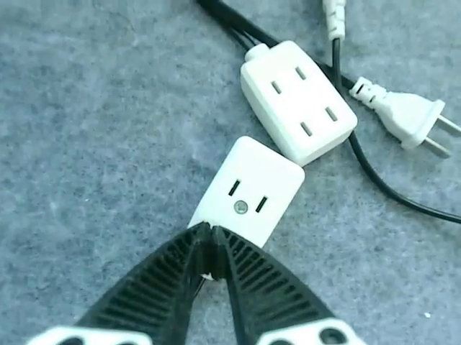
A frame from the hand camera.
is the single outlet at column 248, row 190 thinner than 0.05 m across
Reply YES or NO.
YES
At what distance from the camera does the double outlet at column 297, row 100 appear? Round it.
0.13 m
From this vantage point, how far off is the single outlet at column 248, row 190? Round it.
0.11 m
